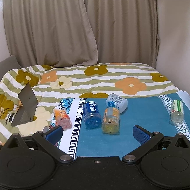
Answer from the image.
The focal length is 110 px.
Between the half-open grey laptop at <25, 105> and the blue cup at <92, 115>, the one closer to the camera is the blue cup.
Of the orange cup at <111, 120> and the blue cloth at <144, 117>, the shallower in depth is the orange cup.
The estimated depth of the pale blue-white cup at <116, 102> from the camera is 42.1 cm.
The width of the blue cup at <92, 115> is 5.7 cm.
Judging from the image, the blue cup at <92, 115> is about 10.5 cm long.
